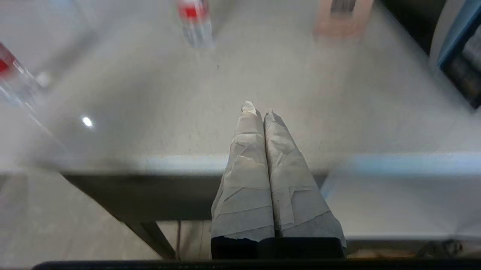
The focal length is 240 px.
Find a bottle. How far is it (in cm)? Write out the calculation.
Location: (201, 38)
Edges: (182, 25), (210, 20)
Span in the image = sqrt((210 - 182)^2 + (25 - 20)^2) = 28 px
Real span ≈ 5.6 cm
Depth = focal length * real span / span in the image = 240 * 5.6 / 28 = 48.0 cm
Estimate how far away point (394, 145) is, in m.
0.334
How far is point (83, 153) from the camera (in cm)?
35.6
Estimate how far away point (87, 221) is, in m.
1.148
